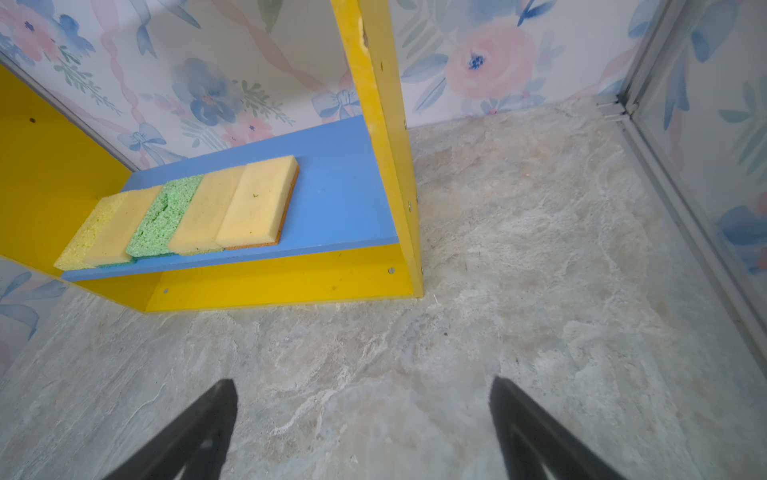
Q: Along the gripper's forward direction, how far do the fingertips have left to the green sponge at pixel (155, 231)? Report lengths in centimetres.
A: About 25.0 centimetres.
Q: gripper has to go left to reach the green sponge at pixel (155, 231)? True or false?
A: True.
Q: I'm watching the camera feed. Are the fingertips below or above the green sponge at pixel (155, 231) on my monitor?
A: Below.
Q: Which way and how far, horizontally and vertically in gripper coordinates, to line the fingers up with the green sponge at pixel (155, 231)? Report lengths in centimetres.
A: Left: 25.8 centimetres, down: 5.6 centimetres.
